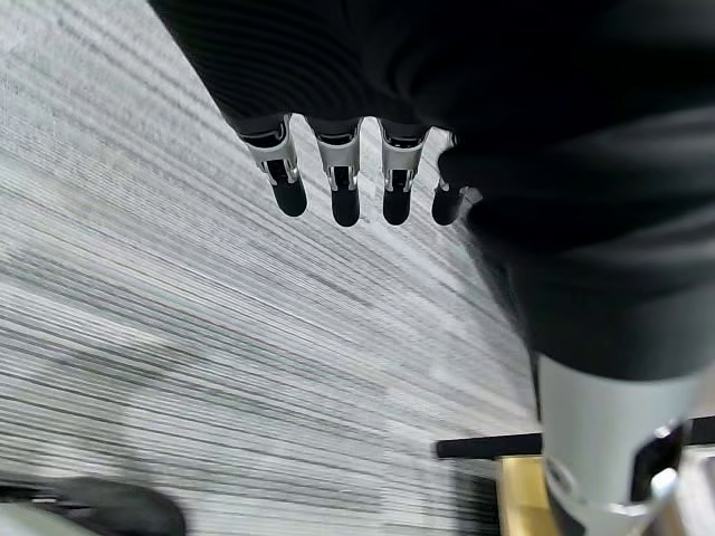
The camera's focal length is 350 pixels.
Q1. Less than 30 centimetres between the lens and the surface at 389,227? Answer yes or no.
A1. No

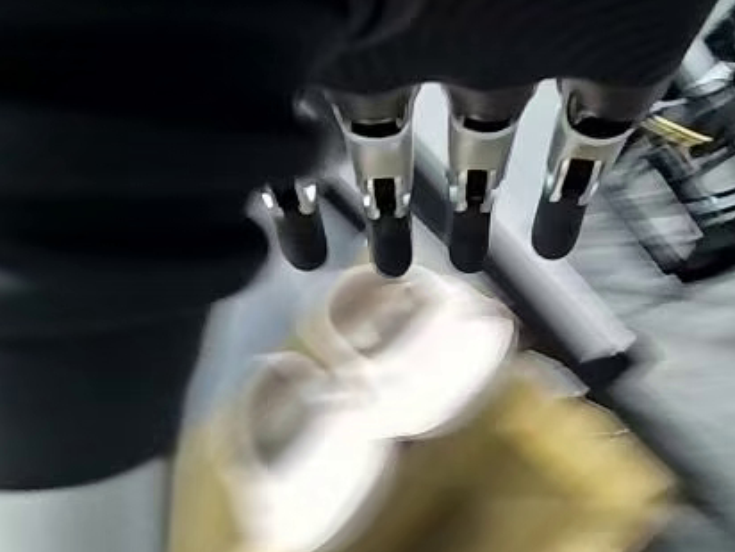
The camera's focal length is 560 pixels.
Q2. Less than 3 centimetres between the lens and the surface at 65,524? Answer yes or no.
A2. No

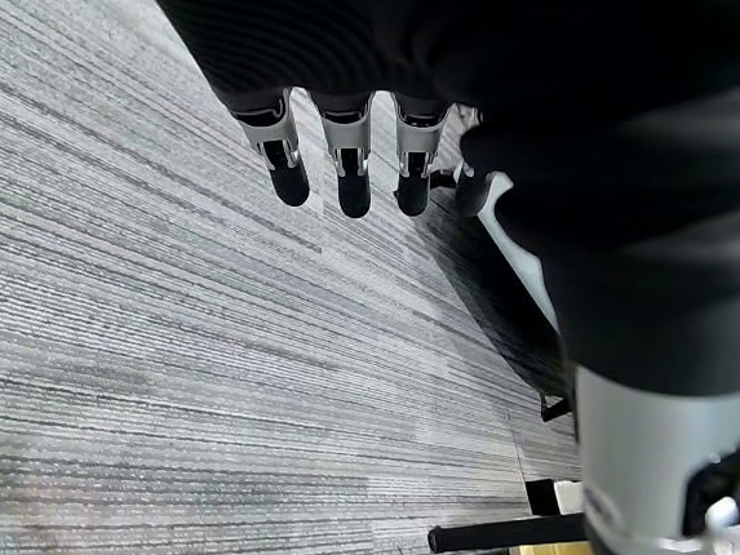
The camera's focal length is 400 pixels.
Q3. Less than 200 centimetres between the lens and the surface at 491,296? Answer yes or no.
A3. Yes

